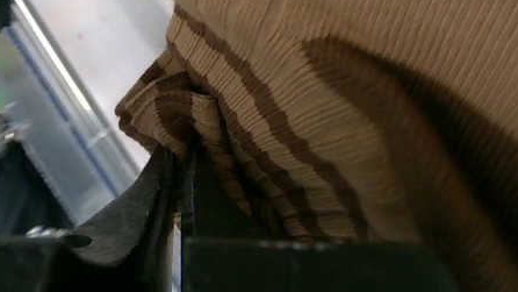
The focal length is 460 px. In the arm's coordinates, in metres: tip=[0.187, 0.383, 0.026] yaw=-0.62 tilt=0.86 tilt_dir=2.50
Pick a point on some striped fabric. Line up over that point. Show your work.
Striped fabric: pixel (359, 62)
Where the gripper would land: (203, 137)
Error right in the picture ≈ 0.044 m
Error up in the picture ≈ 0.071 m
Picture right, in the arm's axes = (cos(yaw), sin(yaw)) = (cos(-0.62), sin(-0.62)) = (0.814, -0.581)
Picture up, in the arm's axes = (-sin(yaw), cos(yaw)) = (0.581, 0.814)
Move = error right × picture right + error up × picture up = 0.044 × (0.814, -0.581) + 0.071 × (0.581, 0.814) = (0.077, 0.032) m
Target = tip + move = (0.187, 0.383) + (0.077, 0.032) = (0.264, 0.415) m
Length of the move = √(0.077² + 0.032²) = 0.083 m
Lined up before moving (within 0.02 m)? 0.083 ≥ 0.02, so no
